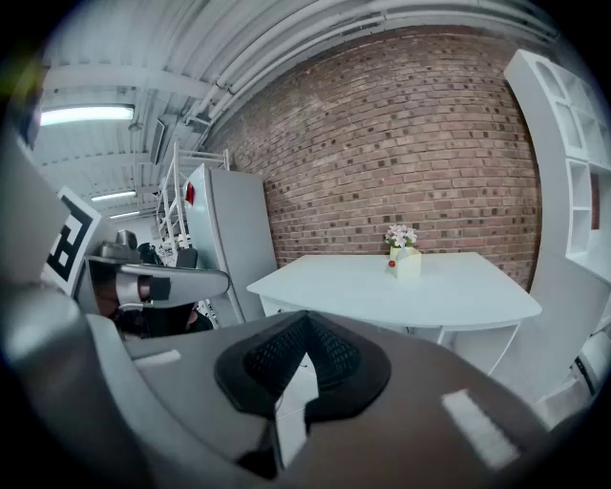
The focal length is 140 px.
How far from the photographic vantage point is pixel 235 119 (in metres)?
1.31

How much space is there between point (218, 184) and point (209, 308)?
49.15 inches

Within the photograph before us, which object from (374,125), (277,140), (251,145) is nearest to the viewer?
(374,125)

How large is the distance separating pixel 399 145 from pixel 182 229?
1799 mm

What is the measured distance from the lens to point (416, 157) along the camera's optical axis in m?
0.65

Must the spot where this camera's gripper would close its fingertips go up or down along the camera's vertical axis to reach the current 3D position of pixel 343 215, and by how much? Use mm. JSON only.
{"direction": "up", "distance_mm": 243}

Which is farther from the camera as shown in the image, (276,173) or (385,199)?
(276,173)

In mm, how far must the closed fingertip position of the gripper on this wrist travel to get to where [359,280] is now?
579

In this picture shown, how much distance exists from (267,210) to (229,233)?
494 millimetres

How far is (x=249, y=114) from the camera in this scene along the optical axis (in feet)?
3.87

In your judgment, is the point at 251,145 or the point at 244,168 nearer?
the point at 251,145

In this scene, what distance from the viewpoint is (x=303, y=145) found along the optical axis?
3.256ft

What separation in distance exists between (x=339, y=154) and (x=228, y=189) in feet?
2.66

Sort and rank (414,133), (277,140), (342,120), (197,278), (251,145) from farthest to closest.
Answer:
(251,145) > (277,140) > (342,120) > (414,133) > (197,278)

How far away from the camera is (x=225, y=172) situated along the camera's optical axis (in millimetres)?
885

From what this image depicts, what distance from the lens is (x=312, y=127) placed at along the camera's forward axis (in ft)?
3.01

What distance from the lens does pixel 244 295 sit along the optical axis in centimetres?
102.0

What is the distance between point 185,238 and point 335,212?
1338mm

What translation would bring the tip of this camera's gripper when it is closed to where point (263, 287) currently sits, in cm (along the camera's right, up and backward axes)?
(-22.1, -17.7, -60.5)

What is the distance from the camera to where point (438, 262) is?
1.938 feet

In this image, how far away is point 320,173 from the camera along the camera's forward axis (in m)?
0.98

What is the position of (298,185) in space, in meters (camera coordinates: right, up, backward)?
(-0.077, 0.454, -1.102)

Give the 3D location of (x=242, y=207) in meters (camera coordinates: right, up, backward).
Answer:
(-0.495, 0.266, -1.027)

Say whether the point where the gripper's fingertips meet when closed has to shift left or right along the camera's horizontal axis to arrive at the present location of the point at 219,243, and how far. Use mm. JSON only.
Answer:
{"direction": "left", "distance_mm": 575}

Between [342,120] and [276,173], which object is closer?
[342,120]

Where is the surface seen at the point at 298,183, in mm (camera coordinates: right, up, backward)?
(-77, 468, -1097)

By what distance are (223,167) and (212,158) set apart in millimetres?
309
